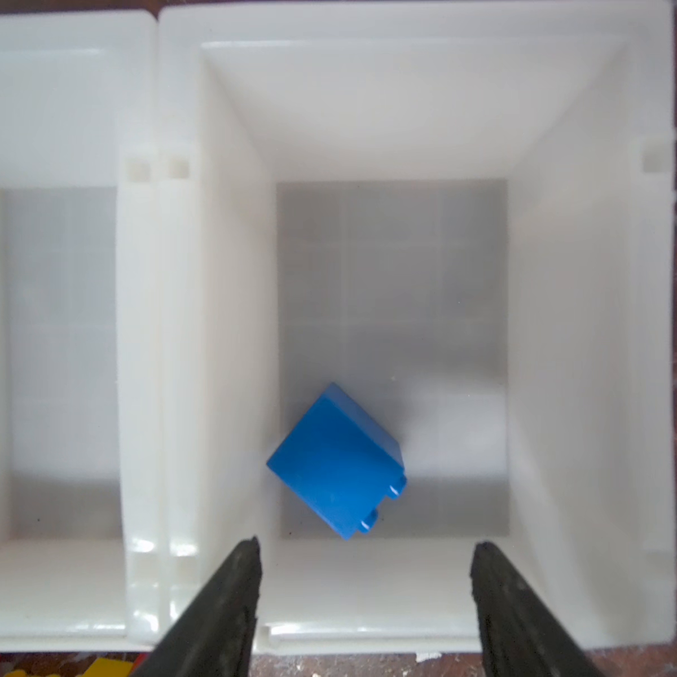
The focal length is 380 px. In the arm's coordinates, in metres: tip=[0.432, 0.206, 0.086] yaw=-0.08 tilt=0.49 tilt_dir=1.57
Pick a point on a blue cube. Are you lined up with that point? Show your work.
Blue cube: pixel (335, 459)
Spot straight below the gripper: (363, 496)
Error right in the picture ≈ -0.009 m
Error up in the picture ≈ 0.011 m
Picture right, in the arm's axes = (cos(yaw), sin(yaw)) = (cos(-0.08), sin(-0.08)) = (0.997, -0.080)
Picture up, in the arm's axes = (-sin(yaw), cos(yaw)) = (0.080, 0.997)
Move = error right × picture right + error up × picture up = -0.009 × (0.997, -0.080) + 0.011 × (0.080, 0.997) = (-0.008, 0.012) m
Target = tip + move = (0.432, 0.206) + (-0.008, 0.012) = (0.424, 0.218) m
Distance to move = √((-0.008)² + 0.012²) = 0.014 m
Lined up (within 0.02 m)? 0.014 < 0.02, so yes
